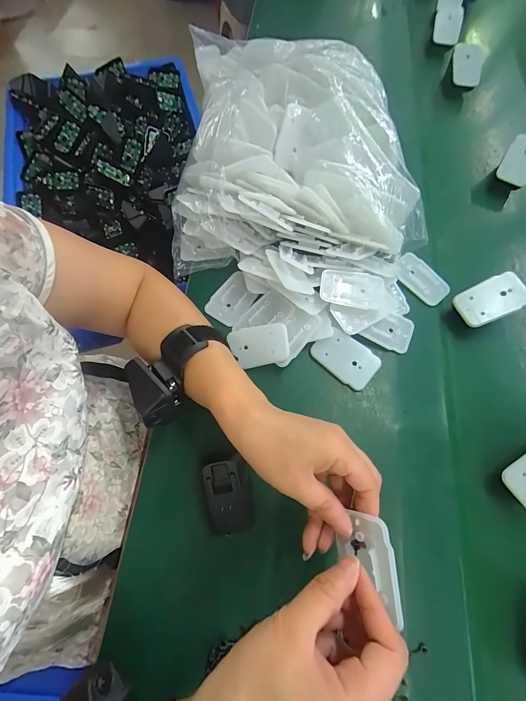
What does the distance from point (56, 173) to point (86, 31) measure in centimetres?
159.4

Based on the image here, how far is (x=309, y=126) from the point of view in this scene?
1.080ft

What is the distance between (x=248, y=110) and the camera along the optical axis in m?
0.340

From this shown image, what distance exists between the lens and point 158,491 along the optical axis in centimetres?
29.1

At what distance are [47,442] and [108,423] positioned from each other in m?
0.121

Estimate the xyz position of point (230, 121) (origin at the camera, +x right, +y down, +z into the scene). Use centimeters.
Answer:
(-3.5, -24.9, 32.6)

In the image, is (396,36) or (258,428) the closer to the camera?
(258,428)

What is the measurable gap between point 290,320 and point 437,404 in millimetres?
177

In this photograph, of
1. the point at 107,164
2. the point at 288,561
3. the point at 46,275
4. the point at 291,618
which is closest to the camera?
the point at 291,618

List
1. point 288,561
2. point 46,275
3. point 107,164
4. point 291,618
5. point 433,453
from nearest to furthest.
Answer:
1. point 291,618
2. point 46,275
3. point 288,561
4. point 433,453
5. point 107,164

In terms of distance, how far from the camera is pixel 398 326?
1.093 ft

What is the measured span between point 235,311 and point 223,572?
0.258 metres

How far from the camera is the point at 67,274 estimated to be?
0.265 metres

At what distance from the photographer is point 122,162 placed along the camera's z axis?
577mm

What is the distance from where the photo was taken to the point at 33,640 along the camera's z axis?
25.2 cm

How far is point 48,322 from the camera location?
21.1cm

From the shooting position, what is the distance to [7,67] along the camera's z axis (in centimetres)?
127.8

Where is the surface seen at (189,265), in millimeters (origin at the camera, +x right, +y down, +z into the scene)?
(-92, -107, 377)

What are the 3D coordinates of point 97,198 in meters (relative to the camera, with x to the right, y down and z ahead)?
(-0.310, -0.285, 0.562)

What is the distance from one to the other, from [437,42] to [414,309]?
1.584 ft

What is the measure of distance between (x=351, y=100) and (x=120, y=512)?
503mm

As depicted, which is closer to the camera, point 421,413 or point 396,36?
point 421,413

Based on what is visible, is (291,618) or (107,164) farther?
(107,164)
